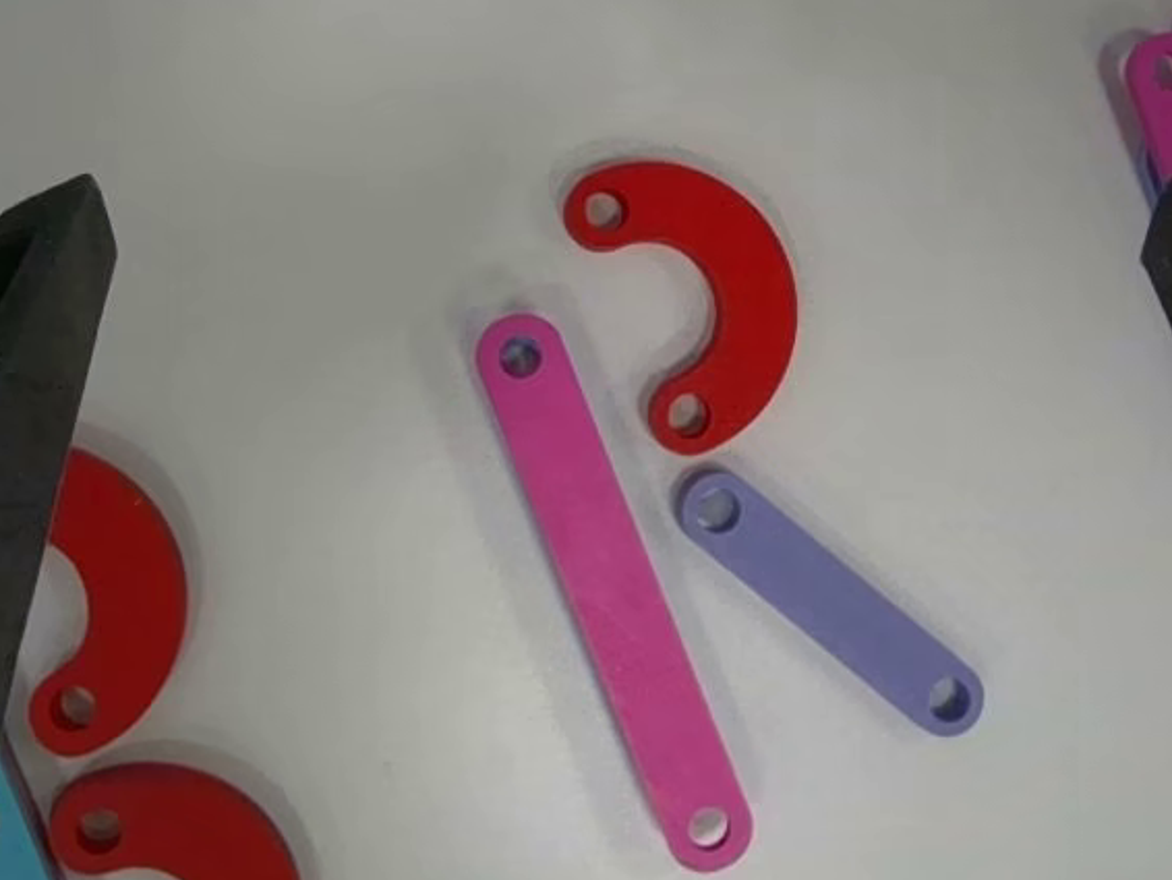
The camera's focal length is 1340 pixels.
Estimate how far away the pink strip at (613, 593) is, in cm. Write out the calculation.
True span: about 13.1 cm
Edges: (503, 318), (722, 866)
Span in pixels = sqrt((722 - 503)^2 + (866 - 318)^2) = 590 px
Depth = focal length * true span / span in pixels = 1340 * 13.1 / 590 = 29.8 cm
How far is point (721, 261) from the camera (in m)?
0.311
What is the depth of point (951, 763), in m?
0.316
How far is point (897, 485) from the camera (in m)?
0.318
